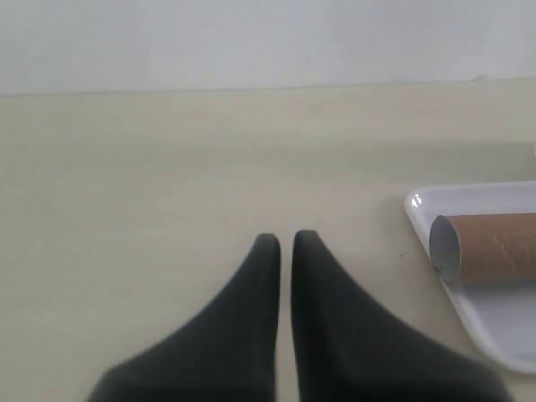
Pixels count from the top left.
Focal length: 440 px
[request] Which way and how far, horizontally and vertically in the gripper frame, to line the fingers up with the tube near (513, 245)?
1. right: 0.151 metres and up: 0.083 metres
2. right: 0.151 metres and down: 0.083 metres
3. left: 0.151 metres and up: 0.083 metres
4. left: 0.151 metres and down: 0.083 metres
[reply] 2
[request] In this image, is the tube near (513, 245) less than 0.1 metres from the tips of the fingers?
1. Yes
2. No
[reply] 2
